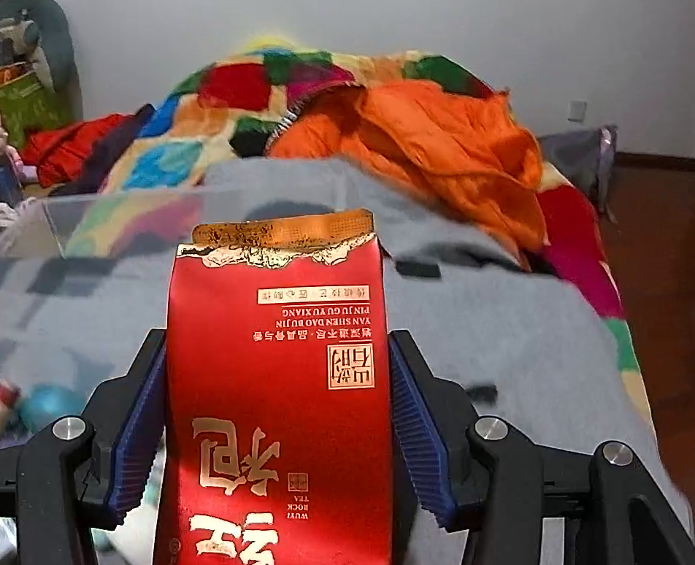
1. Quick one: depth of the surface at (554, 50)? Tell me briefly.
Roughly 155 cm.
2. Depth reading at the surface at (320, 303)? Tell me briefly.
The camera is 11 cm from the surface at (320, 303).
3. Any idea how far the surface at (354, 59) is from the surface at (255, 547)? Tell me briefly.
About 100 cm, straight-line.
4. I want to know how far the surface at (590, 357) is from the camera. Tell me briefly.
It's roughly 27 cm from the lens.
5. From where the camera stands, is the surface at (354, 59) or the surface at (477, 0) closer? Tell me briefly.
The surface at (354, 59) is the nearer one.
